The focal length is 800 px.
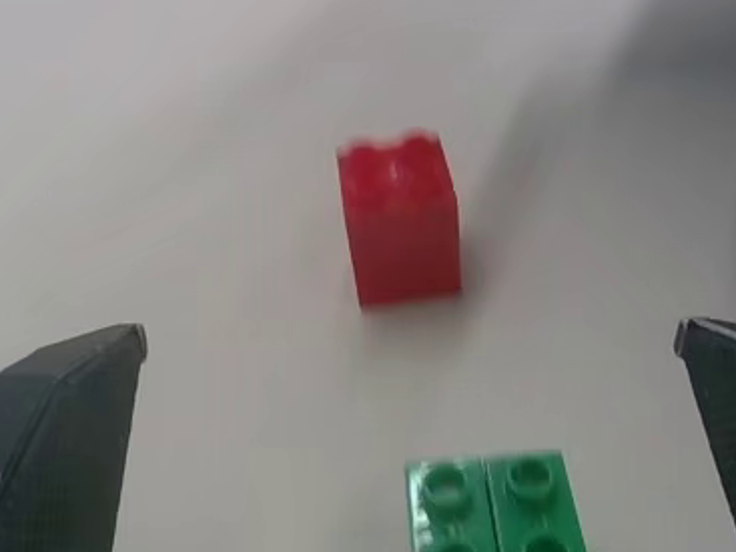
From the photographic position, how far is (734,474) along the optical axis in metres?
0.092

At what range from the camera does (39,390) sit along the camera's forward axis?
7.1cm

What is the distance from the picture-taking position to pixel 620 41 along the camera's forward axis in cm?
31.7

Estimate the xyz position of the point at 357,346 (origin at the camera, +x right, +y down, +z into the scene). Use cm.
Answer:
(-0.3, 1.9, 21.3)

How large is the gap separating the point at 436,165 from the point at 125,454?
138 mm

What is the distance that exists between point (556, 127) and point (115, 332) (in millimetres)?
215

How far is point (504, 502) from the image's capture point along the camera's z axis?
14.2cm

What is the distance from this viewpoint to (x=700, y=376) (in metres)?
0.099

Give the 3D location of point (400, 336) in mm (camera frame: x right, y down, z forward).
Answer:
(8, 16, 215)

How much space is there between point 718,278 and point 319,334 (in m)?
0.109

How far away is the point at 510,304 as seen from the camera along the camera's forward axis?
0.218 metres

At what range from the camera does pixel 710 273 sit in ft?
0.719

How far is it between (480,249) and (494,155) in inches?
1.82

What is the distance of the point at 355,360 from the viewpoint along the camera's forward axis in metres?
0.209

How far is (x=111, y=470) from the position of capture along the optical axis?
3.20 inches

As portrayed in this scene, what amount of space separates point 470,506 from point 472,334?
0.074 metres

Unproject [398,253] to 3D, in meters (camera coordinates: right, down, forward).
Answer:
(0.008, -0.006, 0.211)
